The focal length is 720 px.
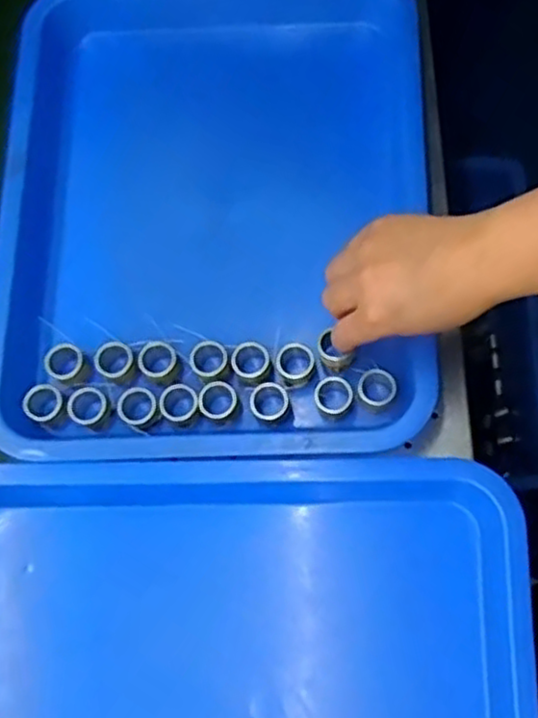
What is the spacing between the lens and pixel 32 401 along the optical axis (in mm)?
496

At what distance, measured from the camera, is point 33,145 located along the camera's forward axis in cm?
56.0

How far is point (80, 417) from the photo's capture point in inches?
19.42

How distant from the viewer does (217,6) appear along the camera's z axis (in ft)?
1.976

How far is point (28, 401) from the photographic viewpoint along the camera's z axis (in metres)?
0.495

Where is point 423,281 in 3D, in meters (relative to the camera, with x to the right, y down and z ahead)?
(0.088, -0.042, 0.398)

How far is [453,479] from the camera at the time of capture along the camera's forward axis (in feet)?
1.430

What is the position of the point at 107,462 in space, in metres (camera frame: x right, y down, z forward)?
(-0.103, 0.070, 0.483)

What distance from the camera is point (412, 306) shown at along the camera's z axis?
399 mm

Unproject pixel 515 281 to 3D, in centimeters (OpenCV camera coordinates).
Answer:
(13.6, -4.2, 38.5)

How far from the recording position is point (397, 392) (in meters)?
0.468

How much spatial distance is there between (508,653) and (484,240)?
0.245m

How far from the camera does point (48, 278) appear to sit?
21.39 inches
